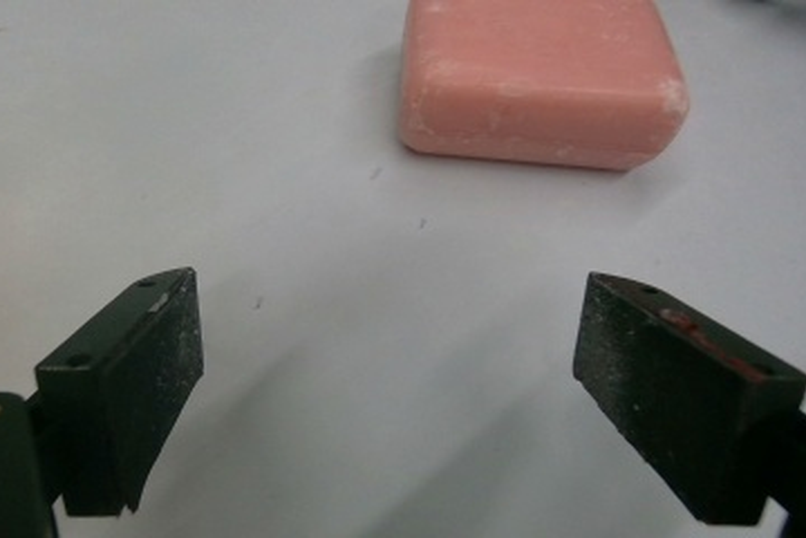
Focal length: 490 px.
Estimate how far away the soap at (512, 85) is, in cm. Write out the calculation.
Physical size ≈ 7.4 cm
Endpoints: (401, 85), (686, 85)
Size in the image = 686 − 401 = 285 px
Depth = focal length × physical size ÷ size in the image = 490 × 7.4 ÷ 285 = 12.7 cm
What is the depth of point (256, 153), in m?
0.151
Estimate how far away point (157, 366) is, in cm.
7.4
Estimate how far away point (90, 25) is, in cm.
18.1
